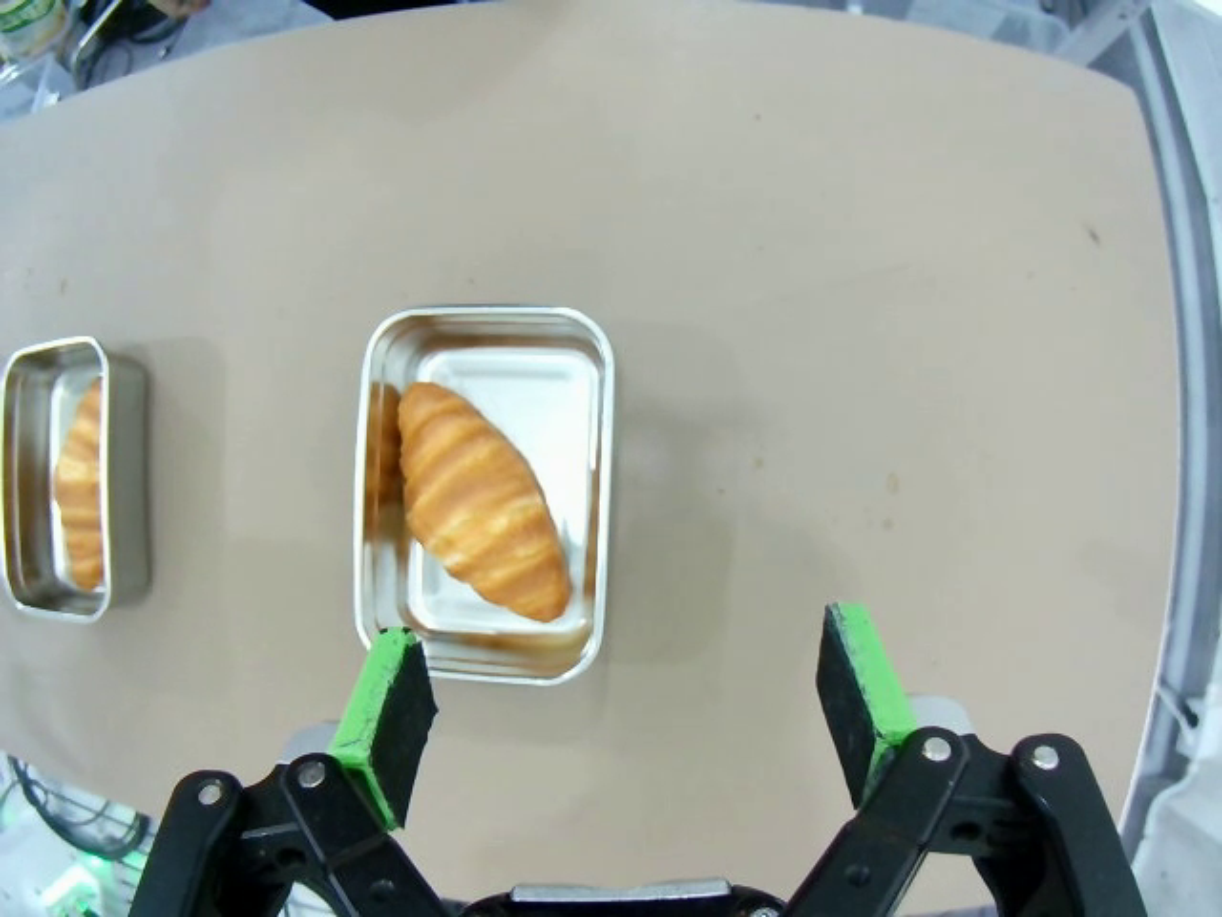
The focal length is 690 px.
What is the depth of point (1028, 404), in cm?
37.4
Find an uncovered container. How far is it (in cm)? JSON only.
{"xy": [531, 363], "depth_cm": 38.5}
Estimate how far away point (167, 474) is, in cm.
40.0
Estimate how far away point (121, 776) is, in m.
0.408
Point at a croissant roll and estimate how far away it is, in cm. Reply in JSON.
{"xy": [472, 497], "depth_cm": 34.7}
